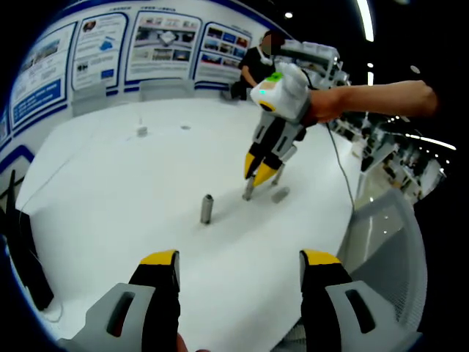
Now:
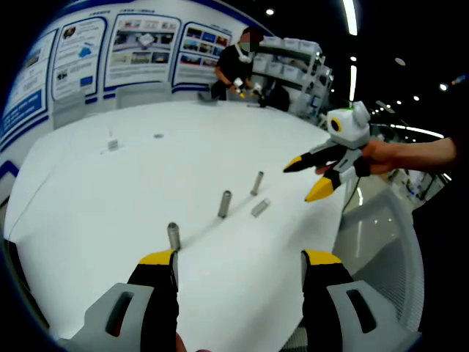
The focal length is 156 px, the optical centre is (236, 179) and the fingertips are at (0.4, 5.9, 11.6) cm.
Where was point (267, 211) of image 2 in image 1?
[286, 199]
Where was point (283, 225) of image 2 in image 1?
[301, 212]
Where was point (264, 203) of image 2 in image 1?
[284, 191]
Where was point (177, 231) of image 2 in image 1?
[211, 203]
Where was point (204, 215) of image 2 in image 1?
[229, 196]
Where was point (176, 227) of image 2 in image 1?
[211, 199]
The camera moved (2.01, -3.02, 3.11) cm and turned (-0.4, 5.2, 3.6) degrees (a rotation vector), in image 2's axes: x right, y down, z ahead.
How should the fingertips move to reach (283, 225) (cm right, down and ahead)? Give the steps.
Same point in image 1: (301, 212)
Lens distortion: small
With the camera's turn undone = (301, 212) rotated by (0.4, -5.2, -3.6) degrees = (287, 206)
Shift in y = 206 - 225 = -19 px
Pixels from centre = 206 - 179 = 27 px
Depth = (focal length * move down - pixels from centre * move ahead) / shift = (156 * (-3.02) - 27 * 3.11) / (-19) = (-471.12 - 83.97) / (-19) = -555.09 / (-19) = 29.2 cm
Right of the camera: about 9.4 cm
Down from the camera: about 9.2 cm
Offset = (right, down, depth) - fingertips = (9.4, 9.2, 29.2) - (0.4, 5.9, 11.6) = (9.0, 3.3, 17.6) cm
Between the fingers? no
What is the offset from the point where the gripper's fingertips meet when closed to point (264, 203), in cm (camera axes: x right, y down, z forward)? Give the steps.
Same point in image 1: (284, 191)
Lens distortion: small
With the camera's turn undone = (284, 191) rotated by (0.4, -5.2, -3.6) degrees = (269, 187)
Shift in y = 187 - 203 = -16 px
Pixels from centre = 187 - 179 = 8 px
Depth = (focal length * move down - pixels from centre * move ahead) / shift = (156 * (-3.02) - 8 * 3.11) / (-16) = (-471.12 - 24.88) / (-16) = -496 / (-16) = 31.0 cm
Right of the camera = (x - centre x) * depth / focal length = (264 - 236) * 31.0 / 156 = 5.6 cm
Down from the camera = (y - centre y) * depth / focal length = (203 - 179) * 31.0 / 156 = 4.8 cm
Offset = (right, down, depth) - fingertips = (5.6, 4.8, 31.0) - (0.4, 5.9, 11.6) = (5.2, -1.1, 19.4) cm
Between the fingers? no
